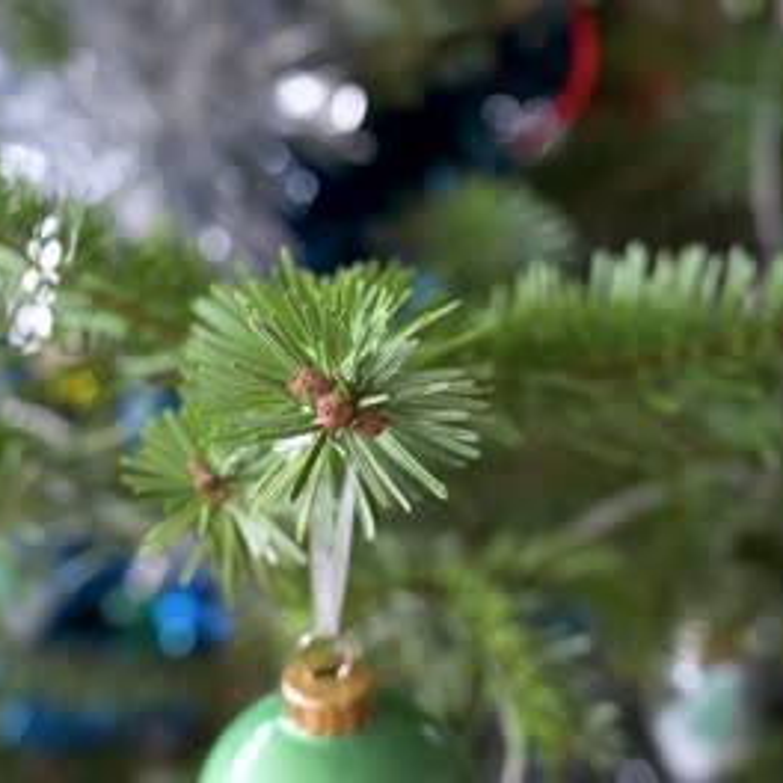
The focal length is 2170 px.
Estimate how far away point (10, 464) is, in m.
0.490
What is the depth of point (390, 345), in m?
0.332
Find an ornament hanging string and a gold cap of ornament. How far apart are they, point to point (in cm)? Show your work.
Ornament hanging string: pixel (333, 562), depth: about 37.4 cm
Gold cap of ornament: pixel (327, 692), depth: about 36.5 cm
Difference in the image plane: about 2.1 cm
Depth difference = 37.4 - 36.5 = 0.9 cm
Total distance = sqrt(difference in the image plane^2 + depth difference^2) = sqrt(2.1^2 + 0.9^2) = 2.3 cm
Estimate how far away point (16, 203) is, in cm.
39.3
